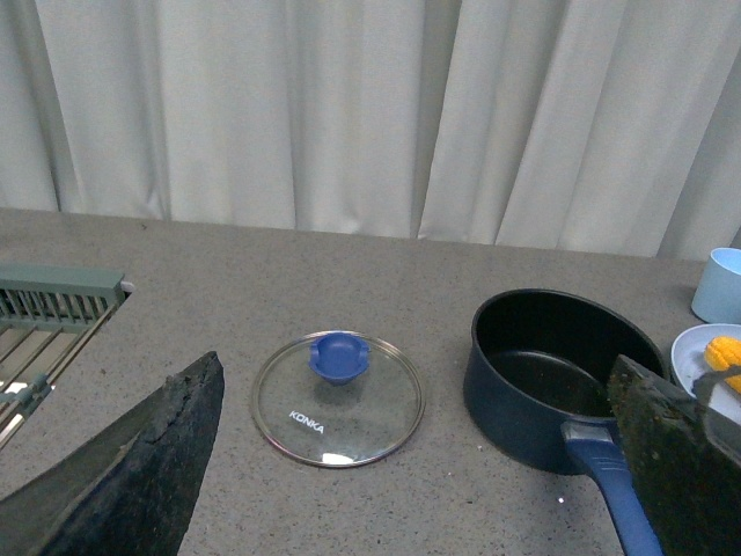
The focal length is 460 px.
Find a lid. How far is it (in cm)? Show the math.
Position in the image: (338, 399)
Opposite edges: (252, 399), (424, 399)
Size in the image = 424 − 252 = 172 px
Actual size ≈ 16.7 cm
Distance from the camera = focal length × actual size ÷ size in the image = 460 × 16.7 ÷ 172 = 44.7 cm
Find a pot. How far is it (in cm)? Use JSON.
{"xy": [547, 348], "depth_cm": 51.6}
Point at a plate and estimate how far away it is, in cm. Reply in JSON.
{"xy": [688, 350], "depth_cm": 53.7}
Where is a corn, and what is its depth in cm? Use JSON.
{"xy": [724, 350], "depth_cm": 49.9}
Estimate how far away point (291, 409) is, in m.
0.440
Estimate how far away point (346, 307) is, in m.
0.585
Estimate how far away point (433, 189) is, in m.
0.685
